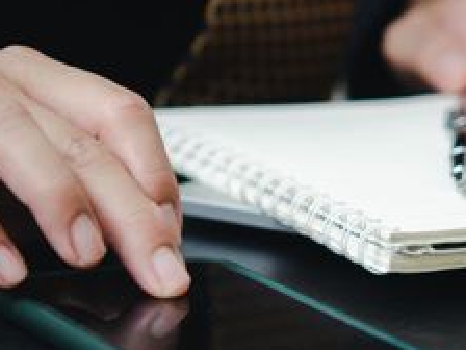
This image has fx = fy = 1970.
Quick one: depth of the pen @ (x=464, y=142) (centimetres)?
75.6cm
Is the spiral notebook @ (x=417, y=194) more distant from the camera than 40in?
No
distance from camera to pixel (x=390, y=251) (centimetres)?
65.1cm
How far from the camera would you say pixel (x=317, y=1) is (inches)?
42.6in
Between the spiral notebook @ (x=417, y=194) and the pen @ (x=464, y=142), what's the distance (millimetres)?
56mm
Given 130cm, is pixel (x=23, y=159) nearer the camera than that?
Yes
